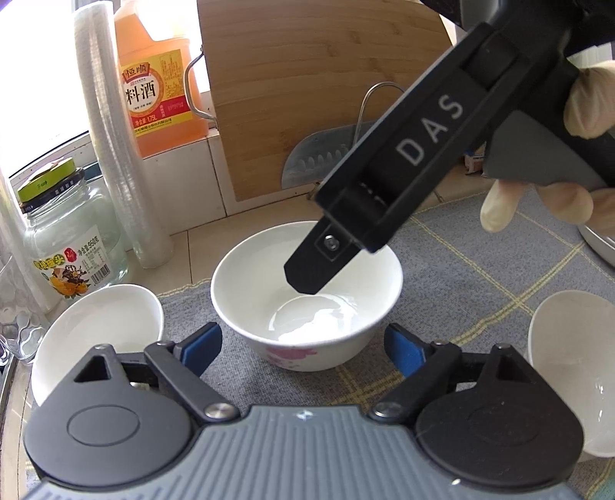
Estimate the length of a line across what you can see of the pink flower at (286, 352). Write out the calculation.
Actual size ≈ 2.2 cm
Edges: (269, 352), (313, 354)
Size in the image = √((313 − 269)² + (354 − 352)²) = 44 px
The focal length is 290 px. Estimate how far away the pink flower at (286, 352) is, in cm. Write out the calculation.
Distance from the camera = focal length × actual size / size in the image = 290 × 2.2 / 44 = 14.5 cm
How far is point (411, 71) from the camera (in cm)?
28.8
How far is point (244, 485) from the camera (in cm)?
3.4
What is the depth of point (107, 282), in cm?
24.4
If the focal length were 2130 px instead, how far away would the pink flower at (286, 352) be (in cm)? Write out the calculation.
Distance from the camera = focal length × actual size / size in the image = 2130 × 2.2 / 44 = 106.5 cm
